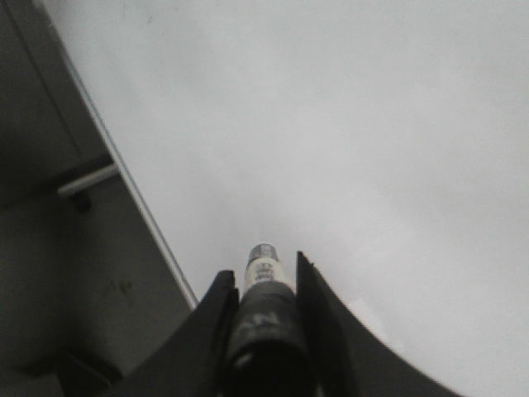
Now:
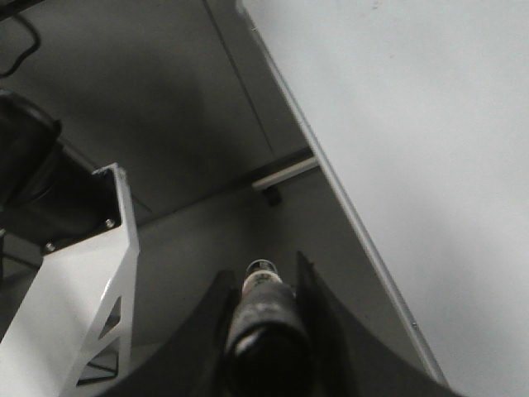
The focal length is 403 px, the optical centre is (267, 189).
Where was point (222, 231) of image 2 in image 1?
[23, 242]
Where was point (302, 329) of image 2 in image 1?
on the gripper
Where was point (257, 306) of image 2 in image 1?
on the gripper
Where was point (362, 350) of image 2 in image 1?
on the gripper
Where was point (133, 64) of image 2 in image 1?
out of view
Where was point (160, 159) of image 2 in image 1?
out of view
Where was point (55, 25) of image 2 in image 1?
out of view
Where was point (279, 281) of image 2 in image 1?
on the gripper
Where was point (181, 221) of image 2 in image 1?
out of view
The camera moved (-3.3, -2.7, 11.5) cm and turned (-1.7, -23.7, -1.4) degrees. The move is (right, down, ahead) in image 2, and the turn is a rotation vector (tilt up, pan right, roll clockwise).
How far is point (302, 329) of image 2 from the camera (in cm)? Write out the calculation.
Same point in image 1: it moves with the camera, so can't triangulate
Depth by eye ~ 8.2 cm
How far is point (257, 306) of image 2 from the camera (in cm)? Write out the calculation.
Same point in image 1: it moves with the camera, so can't triangulate
Depth by eye ~ 8.9 cm
